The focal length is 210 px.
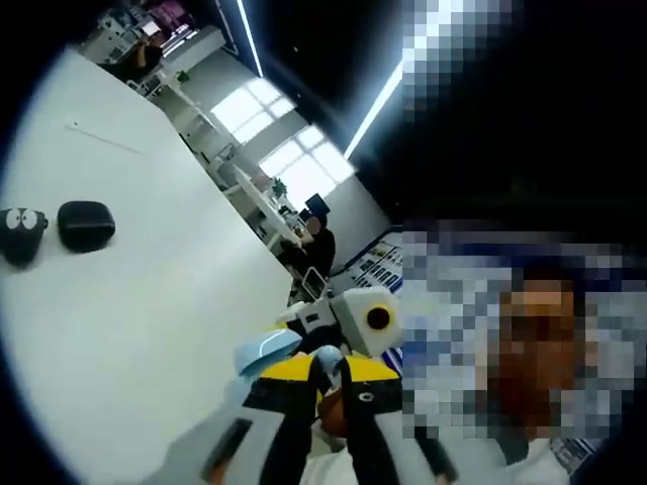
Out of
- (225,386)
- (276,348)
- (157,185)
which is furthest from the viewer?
(157,185)

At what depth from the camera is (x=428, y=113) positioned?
6.642ft

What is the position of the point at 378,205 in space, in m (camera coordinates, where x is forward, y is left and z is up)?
(5.026, -1.231, 1.246)

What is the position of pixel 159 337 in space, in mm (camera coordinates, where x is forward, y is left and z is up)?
(166, 186, -90)

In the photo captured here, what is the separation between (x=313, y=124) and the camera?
4410mm

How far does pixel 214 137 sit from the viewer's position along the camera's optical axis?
12.714 feet

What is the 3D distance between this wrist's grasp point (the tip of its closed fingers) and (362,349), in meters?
0.100

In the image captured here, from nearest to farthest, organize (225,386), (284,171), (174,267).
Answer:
1. (225,386)
2. (174,267)
3. (284,171)

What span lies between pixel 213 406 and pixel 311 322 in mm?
152

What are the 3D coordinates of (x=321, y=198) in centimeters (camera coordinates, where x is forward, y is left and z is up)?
(440.7, 13.5, 122.7)

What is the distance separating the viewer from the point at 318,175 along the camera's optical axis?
4.696m

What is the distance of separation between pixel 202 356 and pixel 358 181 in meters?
5.096

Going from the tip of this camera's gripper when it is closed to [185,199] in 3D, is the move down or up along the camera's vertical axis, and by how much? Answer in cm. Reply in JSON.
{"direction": "up", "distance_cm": 19.9}

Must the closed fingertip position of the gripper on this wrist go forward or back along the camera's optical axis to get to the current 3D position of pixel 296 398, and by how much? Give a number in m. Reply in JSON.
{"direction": "back", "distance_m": 0.055}

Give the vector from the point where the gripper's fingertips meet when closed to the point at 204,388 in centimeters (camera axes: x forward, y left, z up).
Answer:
(4.9, 13.5, -9.6)

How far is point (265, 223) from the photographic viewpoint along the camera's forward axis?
13.533 ft

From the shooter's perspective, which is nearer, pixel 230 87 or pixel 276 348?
pixel 276 348

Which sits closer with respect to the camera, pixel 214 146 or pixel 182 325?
pixel 182 325

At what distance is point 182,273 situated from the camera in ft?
0.923

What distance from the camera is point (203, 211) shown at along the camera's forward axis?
0.518m

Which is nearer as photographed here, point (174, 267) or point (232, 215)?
point (174, 267)

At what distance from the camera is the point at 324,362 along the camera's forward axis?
0.111 m

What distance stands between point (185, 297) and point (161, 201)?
238 millimetres

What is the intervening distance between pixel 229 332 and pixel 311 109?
498.2cm

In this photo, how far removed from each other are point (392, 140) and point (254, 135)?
10.669 ft

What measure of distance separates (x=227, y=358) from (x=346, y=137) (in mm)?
4537

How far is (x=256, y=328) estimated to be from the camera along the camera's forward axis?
1.221 ft
